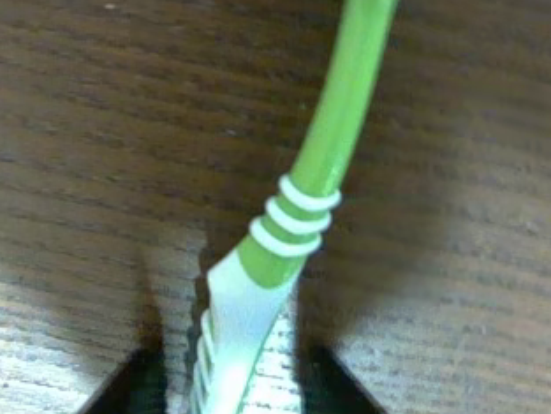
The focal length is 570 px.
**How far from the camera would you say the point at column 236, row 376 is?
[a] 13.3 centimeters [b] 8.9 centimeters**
b

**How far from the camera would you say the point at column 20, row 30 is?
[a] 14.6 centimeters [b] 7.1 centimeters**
b

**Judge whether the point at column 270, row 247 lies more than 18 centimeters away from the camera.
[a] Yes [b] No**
b

